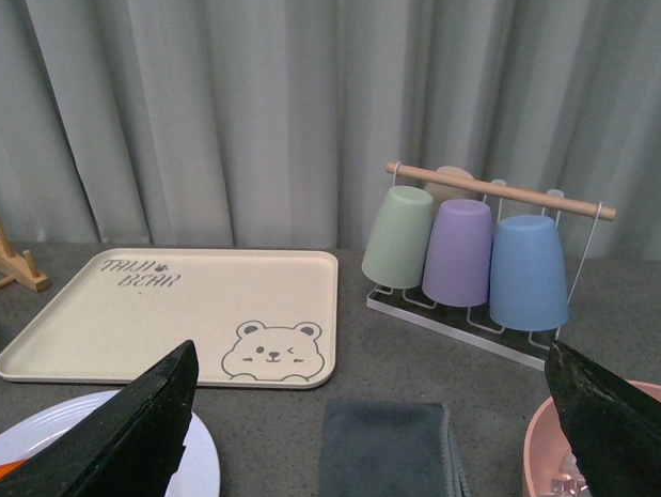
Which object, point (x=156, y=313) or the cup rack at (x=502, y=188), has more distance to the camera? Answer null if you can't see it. Point (x=156, y=313).
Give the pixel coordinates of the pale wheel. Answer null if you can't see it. null
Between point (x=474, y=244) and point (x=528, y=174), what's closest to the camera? Point (x=474, y=244).
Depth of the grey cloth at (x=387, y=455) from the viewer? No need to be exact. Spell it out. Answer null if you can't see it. Three hundred seventy-four millimetres.
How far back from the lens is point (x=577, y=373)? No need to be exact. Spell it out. Eighty-eight millimetres.
